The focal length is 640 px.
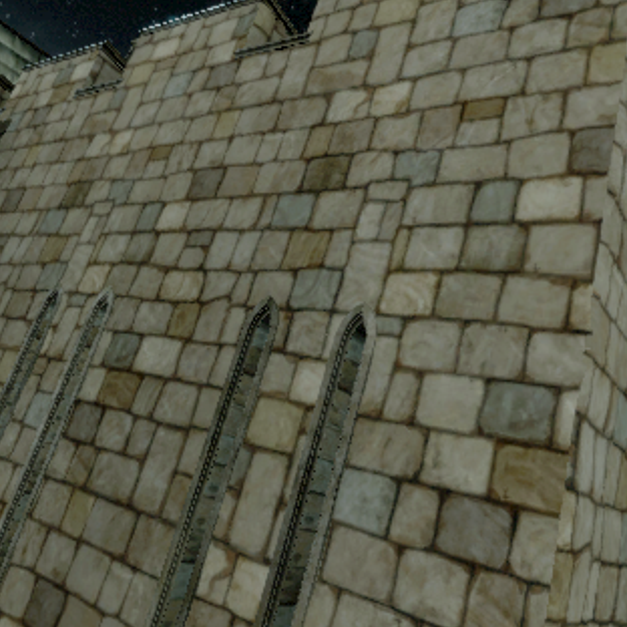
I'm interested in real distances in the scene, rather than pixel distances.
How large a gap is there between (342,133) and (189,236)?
184cm

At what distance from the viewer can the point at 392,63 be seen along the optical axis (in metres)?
5.52

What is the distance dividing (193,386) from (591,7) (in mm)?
4321

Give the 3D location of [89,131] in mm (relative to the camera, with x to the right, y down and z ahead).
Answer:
(-2887, -2403, 8485)

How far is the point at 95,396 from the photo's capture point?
20.6ft

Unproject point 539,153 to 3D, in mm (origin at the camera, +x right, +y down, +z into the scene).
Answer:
(1590, -1121, 4289)

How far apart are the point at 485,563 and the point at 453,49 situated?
12.8 feet

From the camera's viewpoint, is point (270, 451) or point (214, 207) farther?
point (214, 207)

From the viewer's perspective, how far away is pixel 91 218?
7.58 meters

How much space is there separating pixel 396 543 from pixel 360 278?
6.15 ft

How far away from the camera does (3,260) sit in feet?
27.8

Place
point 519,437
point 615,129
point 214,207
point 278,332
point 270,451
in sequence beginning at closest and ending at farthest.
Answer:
point 519,437 → point 615,129 → point 270,451 → point 278,332 → point 214,207

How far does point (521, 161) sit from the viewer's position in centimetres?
435

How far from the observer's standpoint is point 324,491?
464cm

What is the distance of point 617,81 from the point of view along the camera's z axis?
4.10 m

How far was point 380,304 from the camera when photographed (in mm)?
4652

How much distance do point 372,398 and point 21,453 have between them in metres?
3.96

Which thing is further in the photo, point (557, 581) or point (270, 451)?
point (270, 451)

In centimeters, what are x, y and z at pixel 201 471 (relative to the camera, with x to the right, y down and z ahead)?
(-82, 117, 511)

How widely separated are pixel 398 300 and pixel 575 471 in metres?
1.64

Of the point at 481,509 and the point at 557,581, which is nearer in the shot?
the point at 557,581

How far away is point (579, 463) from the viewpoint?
358cm

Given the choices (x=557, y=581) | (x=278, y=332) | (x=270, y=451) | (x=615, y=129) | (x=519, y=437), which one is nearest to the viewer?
(x=557, y=581)
